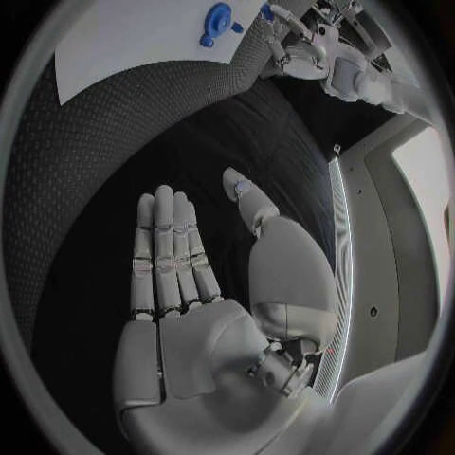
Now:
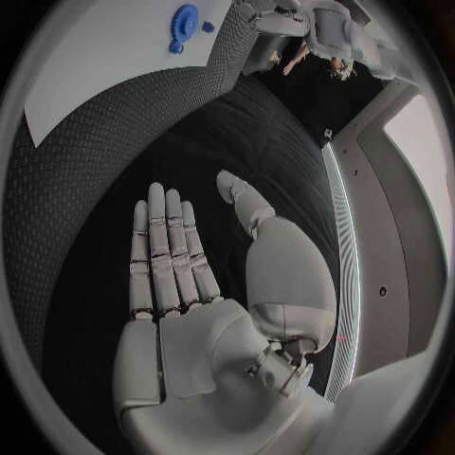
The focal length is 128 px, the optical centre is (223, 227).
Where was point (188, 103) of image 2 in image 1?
[207, 96]
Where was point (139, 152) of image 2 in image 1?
[157, 134]
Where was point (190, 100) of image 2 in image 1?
[209, 93]
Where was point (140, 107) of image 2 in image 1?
[165, 91]
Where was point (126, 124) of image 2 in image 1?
[150, 105]
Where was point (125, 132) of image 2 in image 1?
[148, 112]
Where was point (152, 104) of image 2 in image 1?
[175, 91]
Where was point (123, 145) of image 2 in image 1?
[144, 124]
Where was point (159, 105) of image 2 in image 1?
[182, 93]
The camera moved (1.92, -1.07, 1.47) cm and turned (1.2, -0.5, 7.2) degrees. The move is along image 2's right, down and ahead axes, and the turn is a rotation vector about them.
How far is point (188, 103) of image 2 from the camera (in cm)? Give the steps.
In image 1: (207, 96)
Lens distortion: too large to triangulate
Estimated depth ≈ 31.2 cm
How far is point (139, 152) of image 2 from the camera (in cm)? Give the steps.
In image 1: (157, 134)
Lens distortion: too large to triangulate
Estimated depth ≈ 24.3 cm
